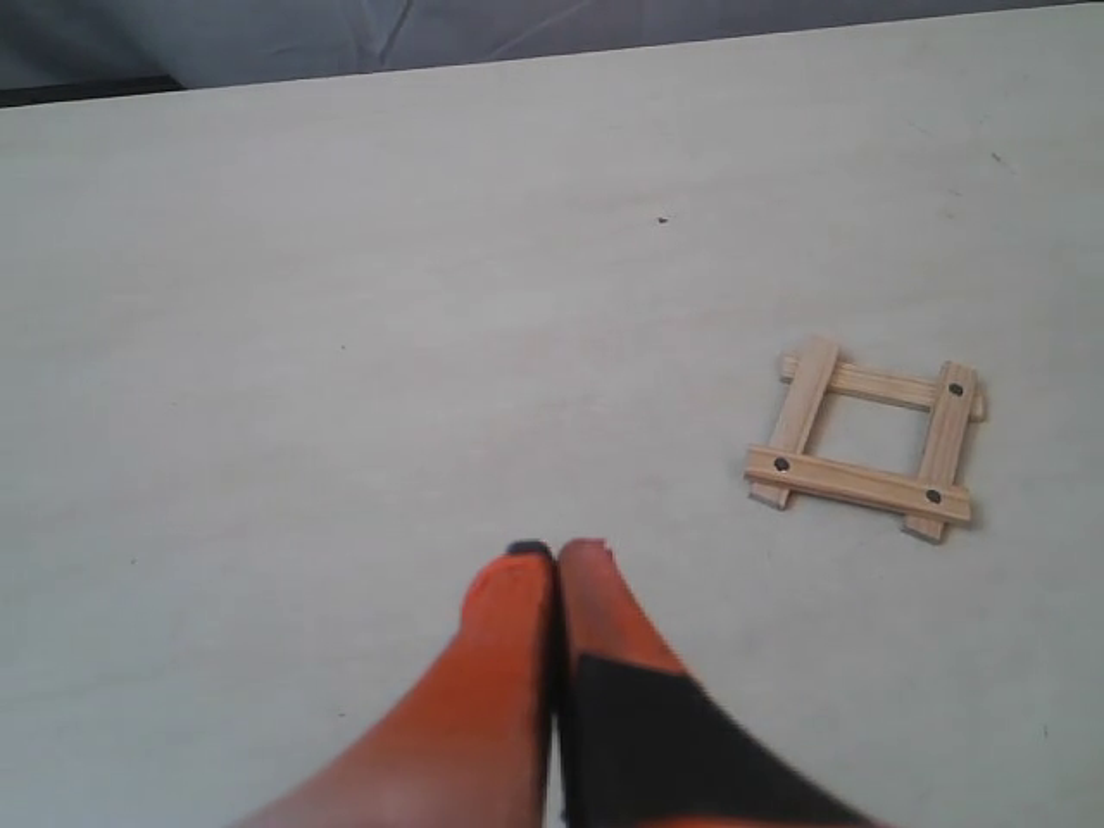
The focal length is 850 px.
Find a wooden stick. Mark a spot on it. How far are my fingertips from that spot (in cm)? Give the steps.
Where the fingertips would meet: at (560, 602), depth ≈ 12.0 cm
Wooden stick: at (840, 482), depth ≈ 42.8 cm
Forward = object depth - fingertip depth = 42.8 - 12.0 = 30.8 cm
Right of the fingertips ≈ 14.5 cm
Down from the fingertips ≈ 2.2 cm
Total distance = √(forward² + right² + down²) = √(30.8² + 14.5² + 2.2²) = 34.1 cm
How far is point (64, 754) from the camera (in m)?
0.347
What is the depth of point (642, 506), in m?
0.429
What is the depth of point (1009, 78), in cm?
68.7
